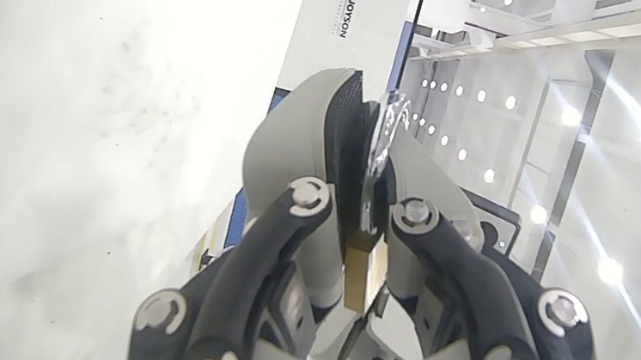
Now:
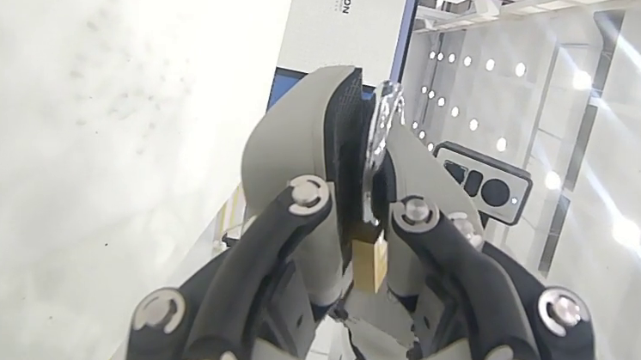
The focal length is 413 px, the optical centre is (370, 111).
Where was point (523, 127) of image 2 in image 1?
[512, 160]
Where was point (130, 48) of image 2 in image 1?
[153, 67]
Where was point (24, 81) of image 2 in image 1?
[64, 95]
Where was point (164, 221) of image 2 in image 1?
[162, 233]
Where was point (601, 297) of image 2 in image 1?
hidden
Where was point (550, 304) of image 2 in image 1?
on the gripper
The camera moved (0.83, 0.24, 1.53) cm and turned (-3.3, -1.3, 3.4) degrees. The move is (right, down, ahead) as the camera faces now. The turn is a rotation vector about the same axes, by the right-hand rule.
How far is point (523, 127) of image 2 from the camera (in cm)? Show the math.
Same point in image 1: (512, 160)
Lens distortion: small
Without the rotation = (512, 160) rotated by (3.3, 1.3, -3.4) degrees = (524, 128)
Shift in x = 524 - 523 = 1 px, too small to triangulate
Depth ≈ 635.3 cm
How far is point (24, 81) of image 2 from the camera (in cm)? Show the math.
Same point in image 1: (64, 95)
Lens distortion: too large to triangulate
Depth ≈ 14.1 cm
